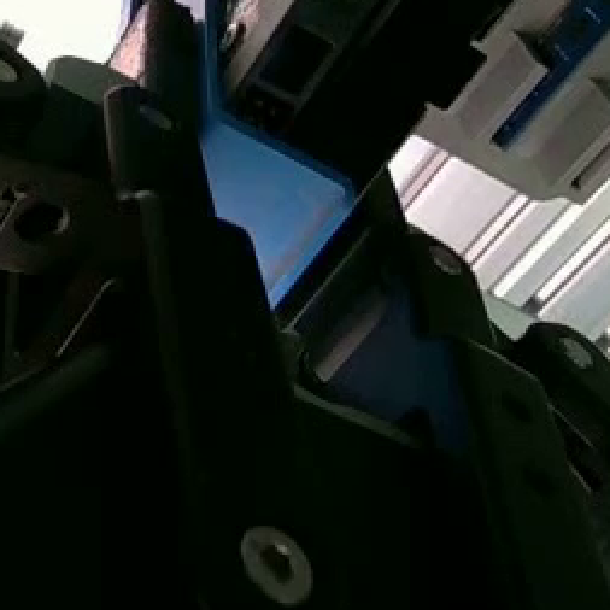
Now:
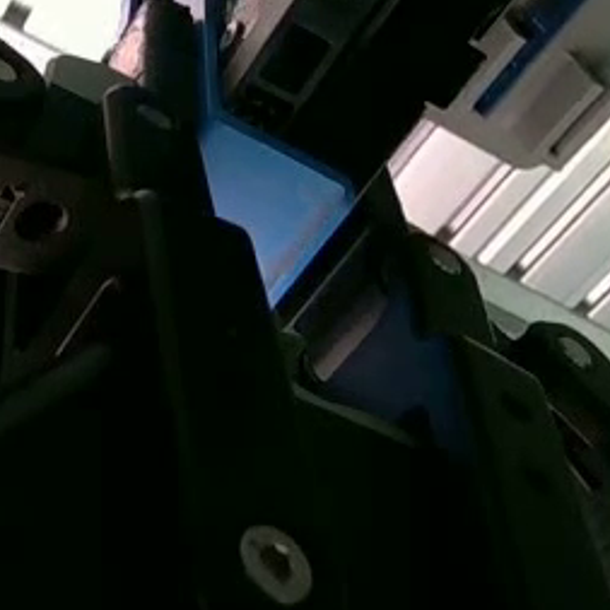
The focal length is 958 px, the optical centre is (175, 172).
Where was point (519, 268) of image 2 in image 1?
[536, 301]
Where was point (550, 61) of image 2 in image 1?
[574, 91]
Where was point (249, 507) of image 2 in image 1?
on the gripper
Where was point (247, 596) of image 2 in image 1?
on the gripper
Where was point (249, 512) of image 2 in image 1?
on the gripper
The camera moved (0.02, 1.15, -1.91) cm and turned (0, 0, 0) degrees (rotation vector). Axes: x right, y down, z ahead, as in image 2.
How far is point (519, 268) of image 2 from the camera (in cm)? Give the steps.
Same point in image 1: (536, 301)
Lens distortion: small
Without the rotation = (536, 301) rotated by (0, 0, 0) degrees = (536, 301)
Disparity in y = 301 - 268 = 33 px
Pixels from centre = 301 - 172 = 129 px
Depth = (focal length × move down - pixels from centre × move ahead) / disparity = (958 × 1.15 - 129 × (-1.91)) / 33 = (1101.7 - (-246.39)) / 33 = 1348.09 / 33 = 40.9 cm
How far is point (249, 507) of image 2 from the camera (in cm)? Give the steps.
Same point in image 1: it moves with the camera, so can't triangulate
Estimated depth ≈ 6.8 cm
